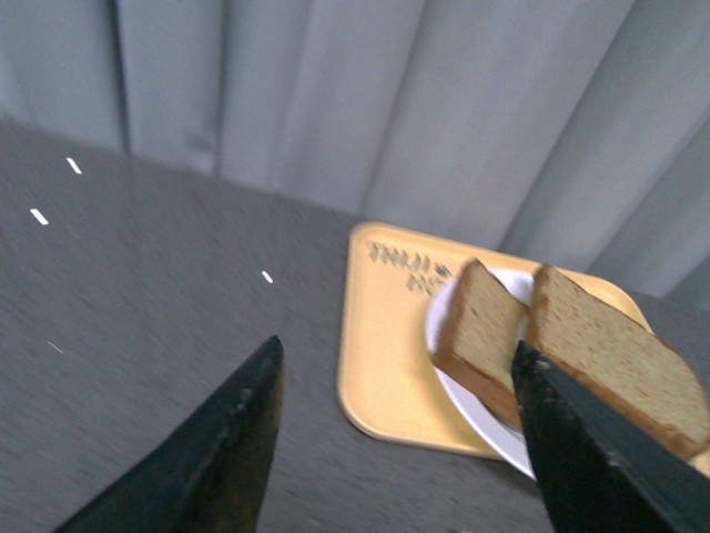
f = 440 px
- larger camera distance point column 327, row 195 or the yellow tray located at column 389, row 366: point column 327, row 195
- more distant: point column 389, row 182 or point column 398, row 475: point column 389, row 182
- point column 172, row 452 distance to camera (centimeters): 6.7
